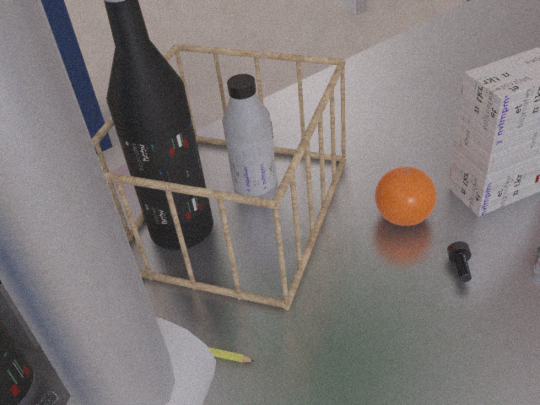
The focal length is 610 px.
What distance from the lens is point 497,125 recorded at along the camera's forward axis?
60.2cm

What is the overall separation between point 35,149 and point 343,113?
0.536m

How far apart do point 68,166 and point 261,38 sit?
2.678 m

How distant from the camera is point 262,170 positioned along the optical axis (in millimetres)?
704

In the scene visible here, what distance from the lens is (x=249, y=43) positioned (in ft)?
9.159

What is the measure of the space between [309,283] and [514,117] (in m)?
0.264

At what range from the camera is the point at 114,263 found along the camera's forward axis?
28.5 cm

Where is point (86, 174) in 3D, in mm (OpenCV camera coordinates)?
(-76, -12, 254)

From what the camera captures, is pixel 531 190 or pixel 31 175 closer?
pixel 31 175

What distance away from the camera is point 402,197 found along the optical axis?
0.647 metres

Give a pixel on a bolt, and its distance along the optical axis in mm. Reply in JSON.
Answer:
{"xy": [461, 259], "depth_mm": 624}

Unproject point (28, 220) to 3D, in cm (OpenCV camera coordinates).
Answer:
(-9.6, 0.7, 24.2)

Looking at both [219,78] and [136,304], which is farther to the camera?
[219,78]

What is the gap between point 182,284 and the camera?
0.646 metres

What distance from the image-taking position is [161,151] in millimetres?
599

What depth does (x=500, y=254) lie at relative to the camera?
2.117 feet

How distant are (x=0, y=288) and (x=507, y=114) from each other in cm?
50.3

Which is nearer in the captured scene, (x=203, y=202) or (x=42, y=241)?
(x=42, y=241)
